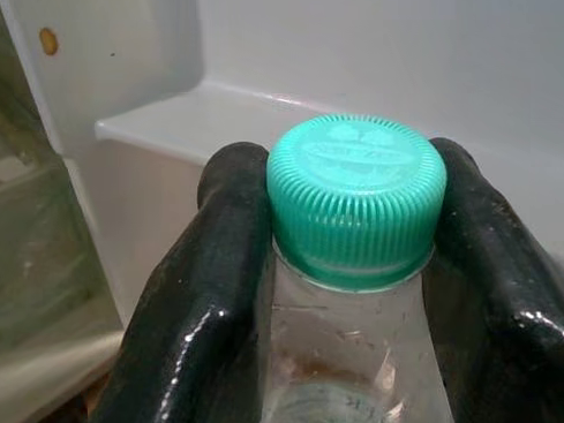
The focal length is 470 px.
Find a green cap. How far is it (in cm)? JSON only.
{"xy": [356, 182], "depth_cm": 7.2}
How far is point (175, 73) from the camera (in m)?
0.284
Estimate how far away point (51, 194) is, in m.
0.487
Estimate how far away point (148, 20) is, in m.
0.268
